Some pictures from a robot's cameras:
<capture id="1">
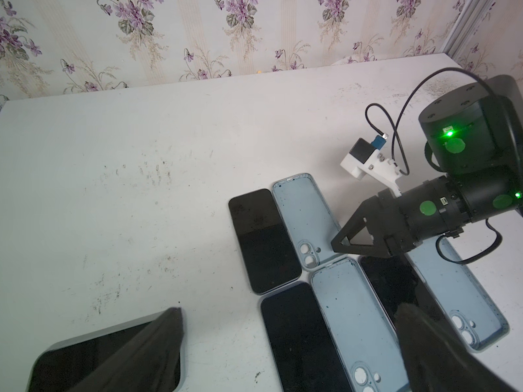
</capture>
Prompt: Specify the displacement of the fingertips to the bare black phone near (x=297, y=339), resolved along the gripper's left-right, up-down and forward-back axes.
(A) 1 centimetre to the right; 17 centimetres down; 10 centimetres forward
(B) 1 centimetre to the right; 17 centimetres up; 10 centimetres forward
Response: A

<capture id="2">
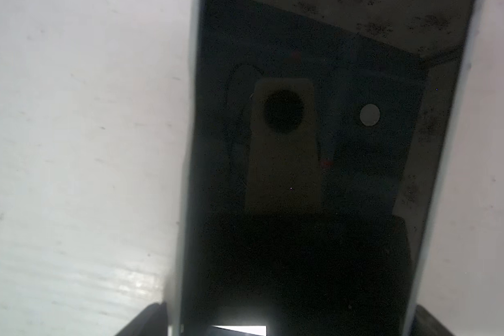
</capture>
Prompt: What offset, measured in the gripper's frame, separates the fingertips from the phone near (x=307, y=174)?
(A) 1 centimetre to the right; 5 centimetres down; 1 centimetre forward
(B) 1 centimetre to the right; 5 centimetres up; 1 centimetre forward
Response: B

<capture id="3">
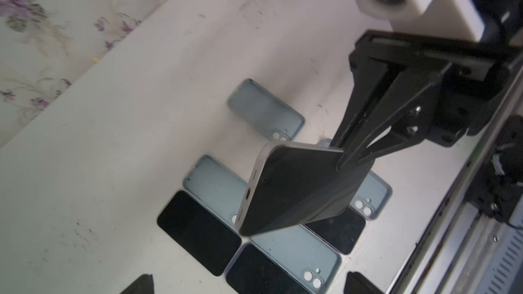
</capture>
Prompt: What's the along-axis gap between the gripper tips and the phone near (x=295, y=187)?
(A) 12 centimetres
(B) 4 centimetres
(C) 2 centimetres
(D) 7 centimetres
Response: D

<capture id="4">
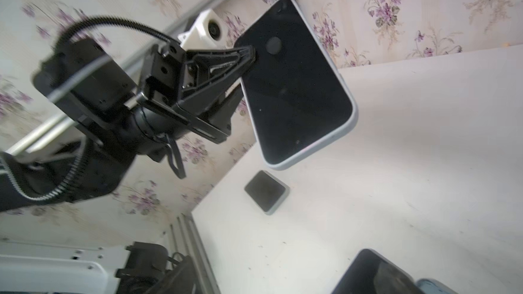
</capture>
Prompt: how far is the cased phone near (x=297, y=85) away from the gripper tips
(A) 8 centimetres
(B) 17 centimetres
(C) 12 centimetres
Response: C

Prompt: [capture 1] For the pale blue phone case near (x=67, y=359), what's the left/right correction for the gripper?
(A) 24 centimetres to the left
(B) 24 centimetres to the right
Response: A

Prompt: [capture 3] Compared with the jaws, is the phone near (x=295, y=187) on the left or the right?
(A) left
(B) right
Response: B

